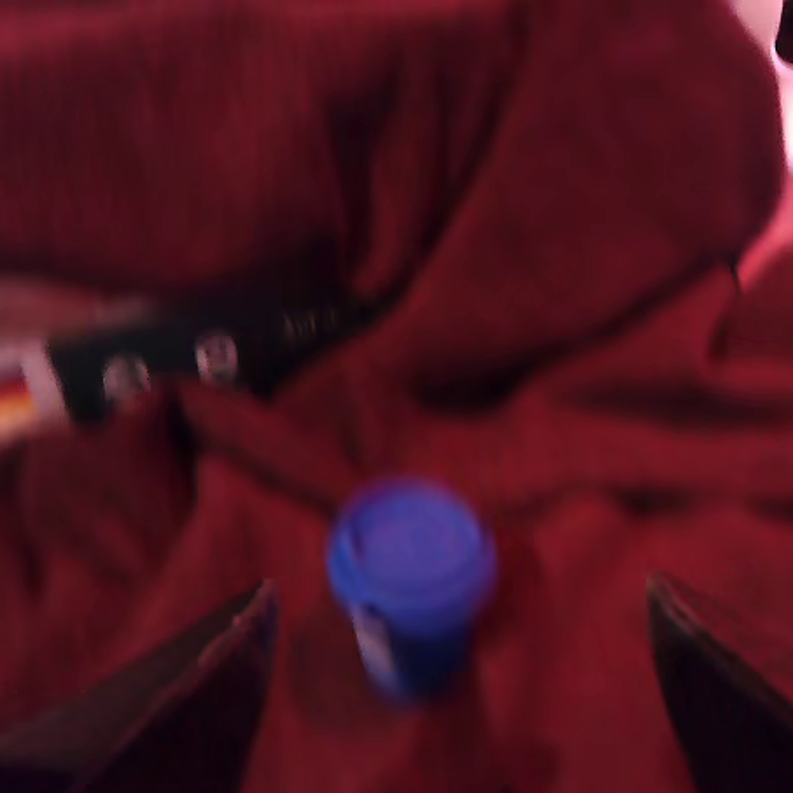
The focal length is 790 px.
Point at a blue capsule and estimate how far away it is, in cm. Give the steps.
Location: (407, 582)
Opposite edges: (348, 613), (496, 550)
Size in the image = √((496 - 348)² + (613 - 550)²) = 161 px
Actual size ≈ 3.4 cm
Distance from the camera = focal length · actual size / size in the image = 790 · 3.4 / 161 = 16.7 cm
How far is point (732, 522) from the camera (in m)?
0.215
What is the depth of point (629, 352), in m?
0.242
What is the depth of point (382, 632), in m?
0.163
